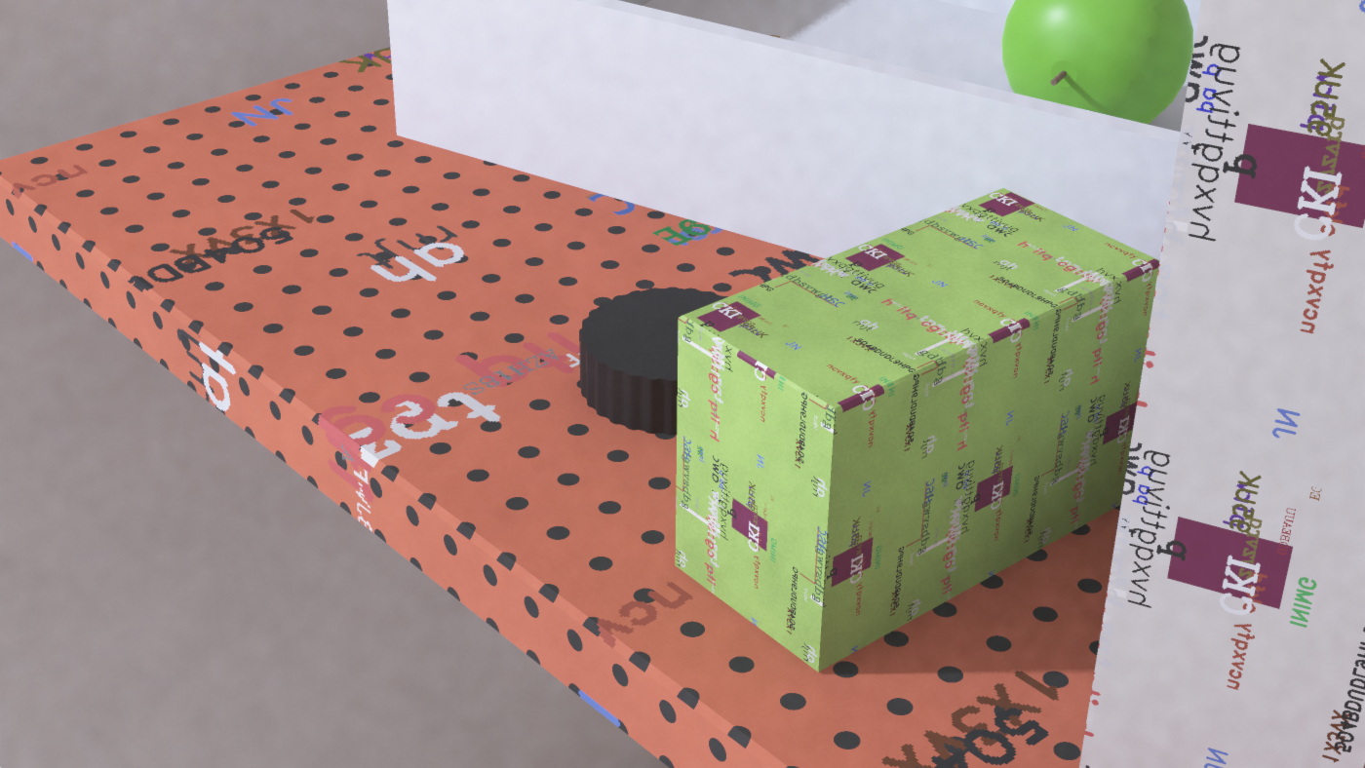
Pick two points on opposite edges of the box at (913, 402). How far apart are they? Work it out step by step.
Actual size ~ 9.8 cm
Endpoints: (852, 247), (983, 579)
Size in pixels = sqrt((983 - 852)**2 + (579 - 247)**2) = 357 px
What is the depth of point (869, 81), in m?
0.654
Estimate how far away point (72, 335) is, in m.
0.942
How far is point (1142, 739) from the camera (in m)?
0.434
